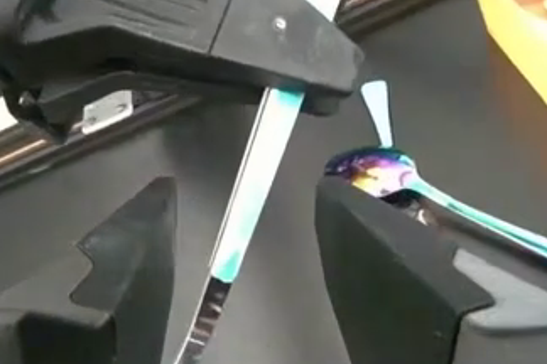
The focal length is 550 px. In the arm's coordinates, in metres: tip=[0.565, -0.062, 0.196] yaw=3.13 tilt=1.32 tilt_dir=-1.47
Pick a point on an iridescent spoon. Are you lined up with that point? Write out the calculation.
Iridescent spoon: at (379, 171)
Where the gripper would land if it went straight down: below the image
Error right in the image: about 0.033 m
Error up in the image: about 0.163 m
Image right, in the arm's axes = (cos(yaw), sin(yaw)) = (cos(3.13), sin(3.13)) = (-1.000, 0.012)
Image up, in the arm's axes = (-sin(yaw), cos(yaw)) = (-0.012, -1.000)
Move = error right * image right + error up * image up = 0.033 * (-1.000, 0.012) + 0.163 * (-0.012, -1.000) = (-0.035, -0.163) m
Goal = tip + move = (0.565, -0.062) + (-0.035, -0.163) = (0.530, -0.225) m
Length of the move = sqrt((-0.035)^2 + (-0.163)^2) = 0.167 m
Lined up (within 0.02 m)? 0.167 >= 0.02, so no
